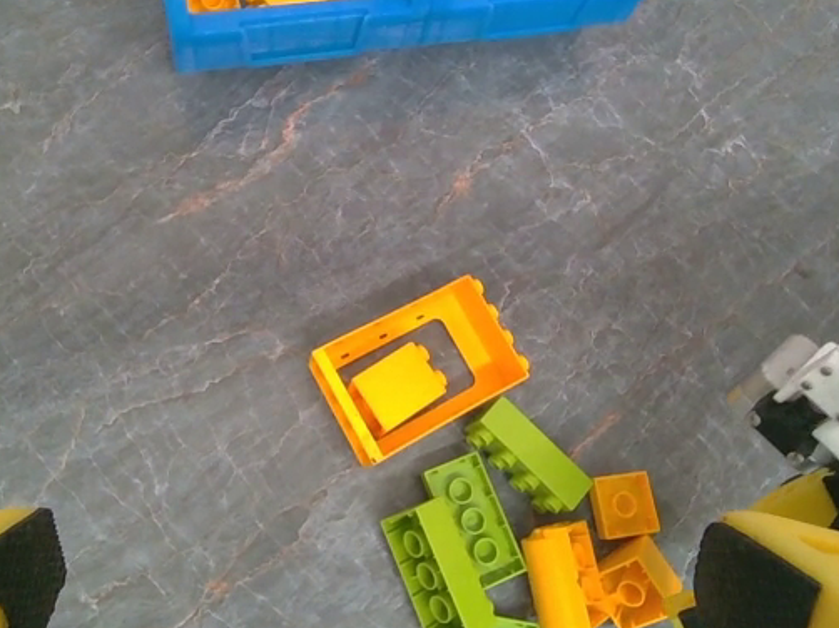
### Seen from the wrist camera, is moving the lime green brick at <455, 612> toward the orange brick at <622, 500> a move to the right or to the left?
right

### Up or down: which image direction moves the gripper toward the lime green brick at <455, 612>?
down

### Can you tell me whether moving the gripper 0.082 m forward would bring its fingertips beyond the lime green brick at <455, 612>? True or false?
false

